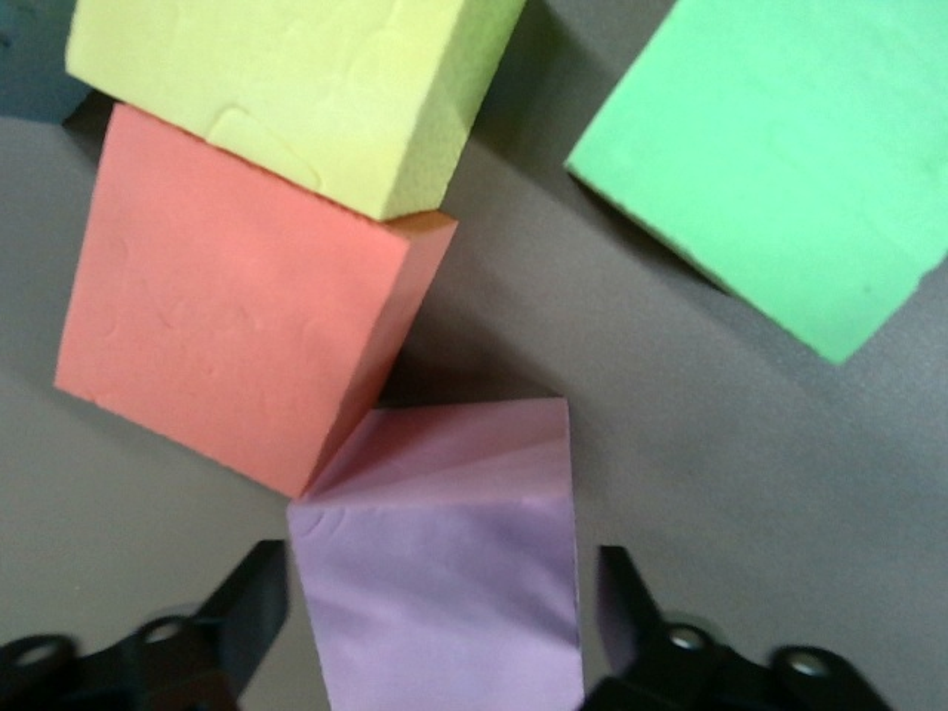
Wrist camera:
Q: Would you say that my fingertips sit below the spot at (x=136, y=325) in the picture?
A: Yes.
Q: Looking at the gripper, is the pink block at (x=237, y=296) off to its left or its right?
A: Left, that's it.
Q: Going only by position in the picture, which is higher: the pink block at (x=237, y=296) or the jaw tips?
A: The pink block at (x=237, y=296) is higher in the picture.
